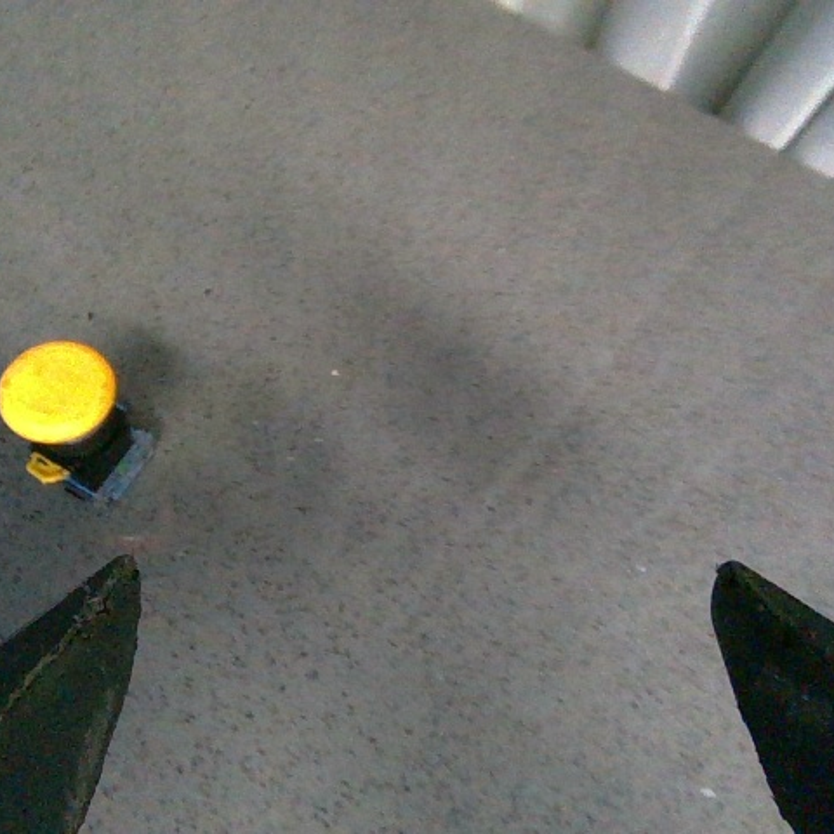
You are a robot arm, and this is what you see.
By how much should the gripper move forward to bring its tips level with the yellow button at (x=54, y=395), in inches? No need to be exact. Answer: I'd say 4in.
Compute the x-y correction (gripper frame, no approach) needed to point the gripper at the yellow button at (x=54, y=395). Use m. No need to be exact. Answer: Go 0.11m left and 0.03m down.
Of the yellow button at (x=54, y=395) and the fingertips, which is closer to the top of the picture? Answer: The yellow button at (x=54, y=395) is closer to the top edge than the fingertips.
